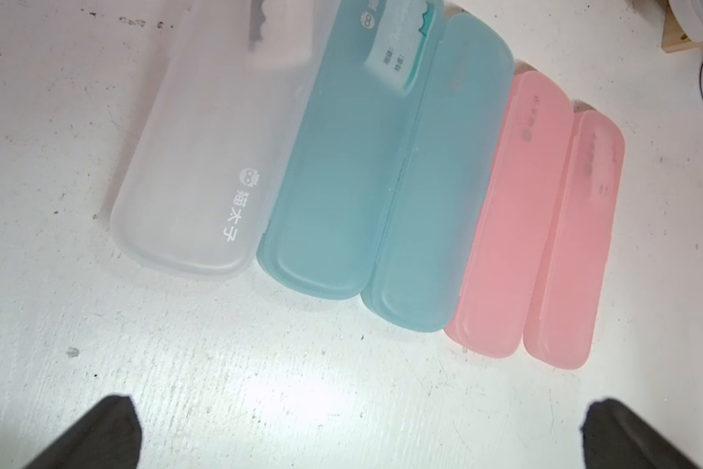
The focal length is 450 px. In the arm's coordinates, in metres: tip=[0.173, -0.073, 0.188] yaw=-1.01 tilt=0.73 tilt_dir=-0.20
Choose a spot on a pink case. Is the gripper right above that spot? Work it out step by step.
Pink case: at (518, 209)
Going straight down, the gripper lands at: (201, 280)
Gap right in the image ≈ 0.248 m
Gap up in the image ≈ 0.030 m
Image right, in the arm's axes = (cos(yaw), sin(yaw)) = (cos(-1.01), sin(-1.01)) = (0.532, -0.847)
Image up, in the arm's axes = (-sin(yaw), cos(yaw)) = (0.847, 0.532)
Move = gap right × image right + gap up × image up = 0.248 × (0.532, -0.847) + 0.030 × (0.847, 0.532) = (0.157, -0.194) m
Goal = tip + move = (0.173, -0.073) + (0.157, -0.194) = (0.330, -0.267) m
Length of the move = √(0.157² + (-0.194)²) = 0.250 m
Lined up (within 0.02 m)? 0.250 ≥ 0.02, so no
